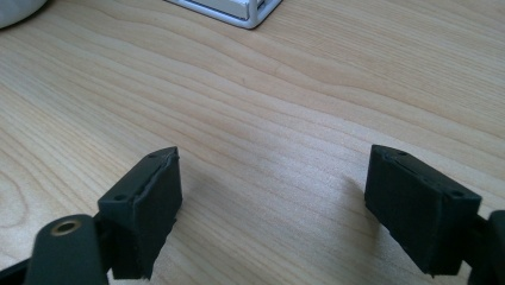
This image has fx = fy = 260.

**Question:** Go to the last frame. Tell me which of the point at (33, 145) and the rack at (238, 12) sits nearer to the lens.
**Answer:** the point at (33, 145)

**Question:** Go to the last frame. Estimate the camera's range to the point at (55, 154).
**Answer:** 11.2 cm

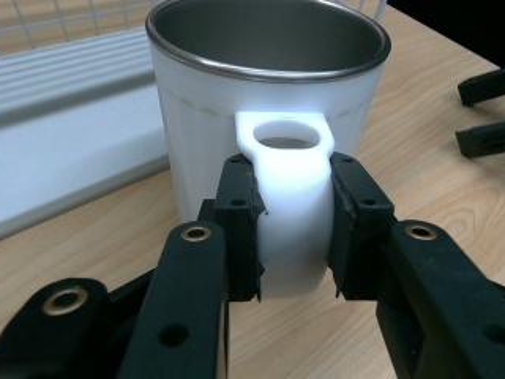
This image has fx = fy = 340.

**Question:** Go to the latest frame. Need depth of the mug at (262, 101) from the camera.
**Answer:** 9.7 cm

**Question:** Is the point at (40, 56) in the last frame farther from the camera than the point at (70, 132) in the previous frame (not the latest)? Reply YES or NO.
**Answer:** YES

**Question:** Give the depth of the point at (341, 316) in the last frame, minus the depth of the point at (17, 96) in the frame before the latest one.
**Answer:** 5.2 cm

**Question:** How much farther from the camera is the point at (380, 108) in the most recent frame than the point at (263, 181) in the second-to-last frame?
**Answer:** 19.3 cm

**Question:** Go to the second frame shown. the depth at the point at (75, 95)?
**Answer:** 24.6 cm

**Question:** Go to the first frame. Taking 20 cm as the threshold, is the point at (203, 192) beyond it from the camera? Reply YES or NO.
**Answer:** NO

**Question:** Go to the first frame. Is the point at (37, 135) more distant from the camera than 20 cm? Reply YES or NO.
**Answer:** NO

